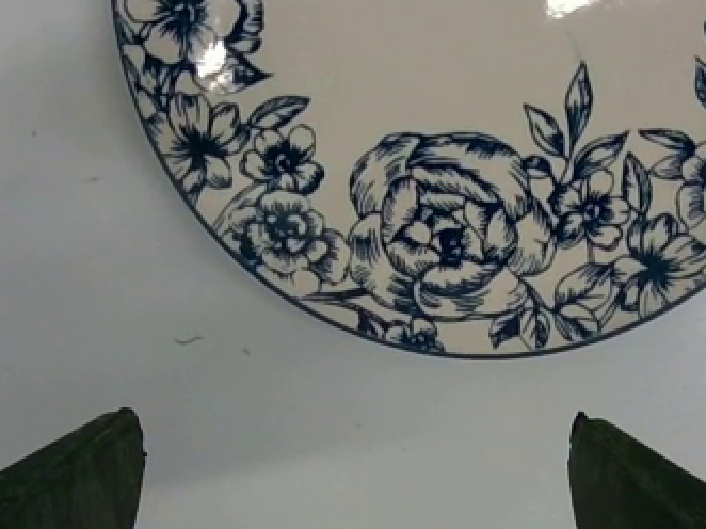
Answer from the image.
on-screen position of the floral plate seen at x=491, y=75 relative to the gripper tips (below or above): above
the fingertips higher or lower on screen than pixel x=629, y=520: higher
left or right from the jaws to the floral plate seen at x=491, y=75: right
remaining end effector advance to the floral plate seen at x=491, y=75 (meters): 0.144
